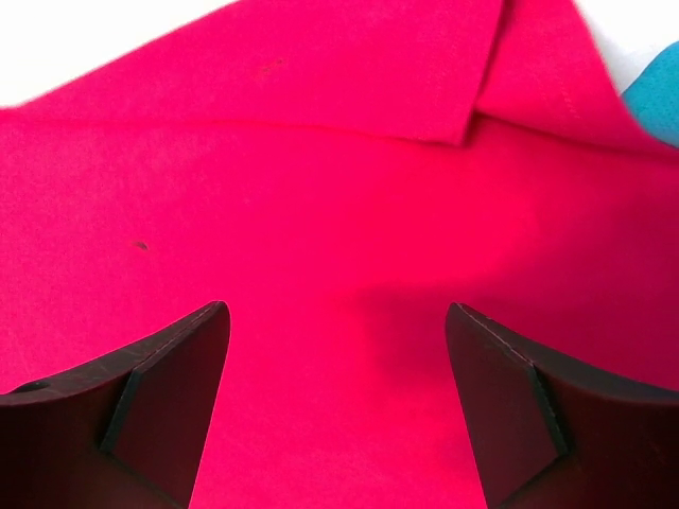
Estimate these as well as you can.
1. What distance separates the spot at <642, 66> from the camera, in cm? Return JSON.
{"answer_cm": 15.4}
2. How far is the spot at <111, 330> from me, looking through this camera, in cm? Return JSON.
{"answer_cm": 26.8}
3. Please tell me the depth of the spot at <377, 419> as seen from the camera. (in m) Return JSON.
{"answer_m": 0.190}
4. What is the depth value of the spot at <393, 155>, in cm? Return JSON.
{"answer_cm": 18.7}
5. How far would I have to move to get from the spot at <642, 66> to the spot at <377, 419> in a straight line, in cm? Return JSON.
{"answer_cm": 17.8}
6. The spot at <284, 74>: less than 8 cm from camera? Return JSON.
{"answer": false}
